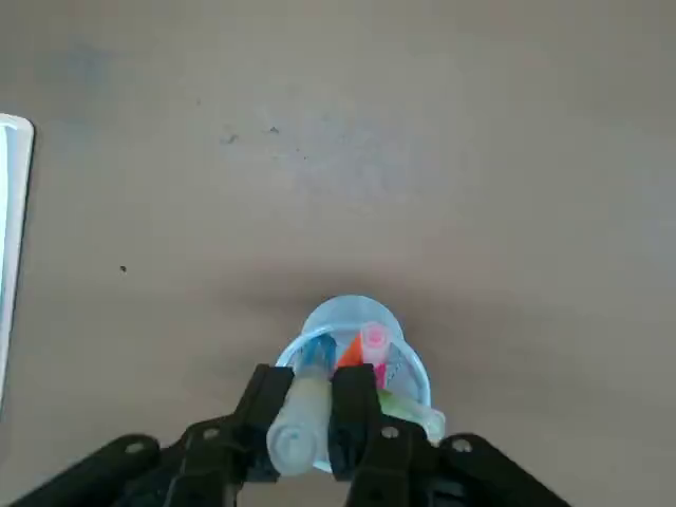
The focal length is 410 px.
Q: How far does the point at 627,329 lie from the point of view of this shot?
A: 31.1 cm
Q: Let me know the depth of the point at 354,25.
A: 29.7 cm
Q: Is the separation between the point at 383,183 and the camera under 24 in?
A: Yes
